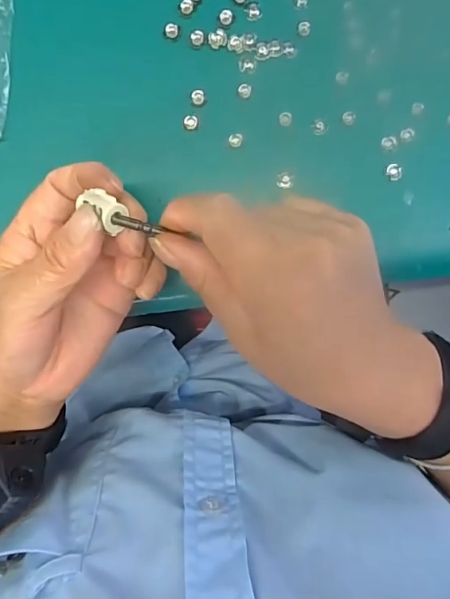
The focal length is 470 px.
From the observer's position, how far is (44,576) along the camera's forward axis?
20.8 cm

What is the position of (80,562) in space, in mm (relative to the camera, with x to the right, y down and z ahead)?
(-65, 118, 210)

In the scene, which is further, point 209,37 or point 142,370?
point 142,370

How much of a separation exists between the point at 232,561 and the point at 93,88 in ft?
0.877

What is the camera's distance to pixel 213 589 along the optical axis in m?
0.200

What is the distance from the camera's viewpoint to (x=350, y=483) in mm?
246

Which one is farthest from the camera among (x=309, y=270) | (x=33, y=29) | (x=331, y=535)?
(x=33, y=29)

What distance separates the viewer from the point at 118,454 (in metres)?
0.277

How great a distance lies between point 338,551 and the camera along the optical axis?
0.218m

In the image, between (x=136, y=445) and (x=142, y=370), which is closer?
(x=136, y=445)

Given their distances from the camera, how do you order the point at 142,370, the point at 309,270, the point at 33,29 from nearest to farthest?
the point at 309,270 < the point at 33,29 < the point at 142,370

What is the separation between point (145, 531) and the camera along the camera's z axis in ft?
0.744

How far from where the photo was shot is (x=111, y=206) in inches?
8.13

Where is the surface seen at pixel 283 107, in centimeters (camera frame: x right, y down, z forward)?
(3.4, -11.3, 28.2)

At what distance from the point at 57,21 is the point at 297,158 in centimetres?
16.0

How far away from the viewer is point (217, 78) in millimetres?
280

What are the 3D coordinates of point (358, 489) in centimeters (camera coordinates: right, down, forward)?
(6.8, 9.8, 24.2)

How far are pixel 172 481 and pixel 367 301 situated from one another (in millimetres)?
143

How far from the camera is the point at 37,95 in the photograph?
0.280 m

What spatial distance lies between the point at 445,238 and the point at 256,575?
21.3 centimetres

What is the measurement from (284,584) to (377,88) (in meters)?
0.266

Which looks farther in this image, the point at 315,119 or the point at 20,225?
the point at 315,119

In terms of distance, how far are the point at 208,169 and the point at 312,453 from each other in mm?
176
